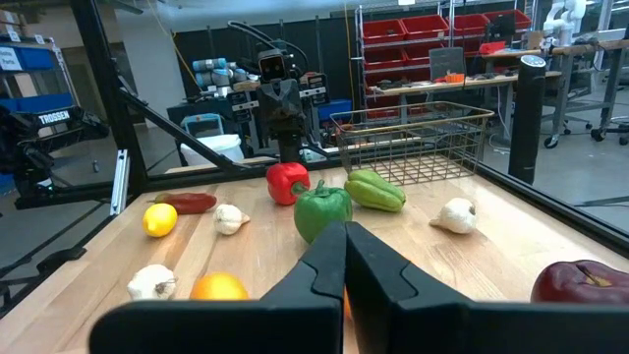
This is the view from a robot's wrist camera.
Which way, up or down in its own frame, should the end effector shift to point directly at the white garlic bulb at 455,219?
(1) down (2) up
(1)
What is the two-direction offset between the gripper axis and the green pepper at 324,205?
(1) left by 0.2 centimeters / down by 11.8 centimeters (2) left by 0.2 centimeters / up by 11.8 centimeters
(1)
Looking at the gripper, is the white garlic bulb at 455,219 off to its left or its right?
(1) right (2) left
(1)
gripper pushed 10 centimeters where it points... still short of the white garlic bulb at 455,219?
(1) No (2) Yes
(2)
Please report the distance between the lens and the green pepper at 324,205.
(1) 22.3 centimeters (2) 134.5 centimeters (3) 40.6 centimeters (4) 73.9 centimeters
(3)
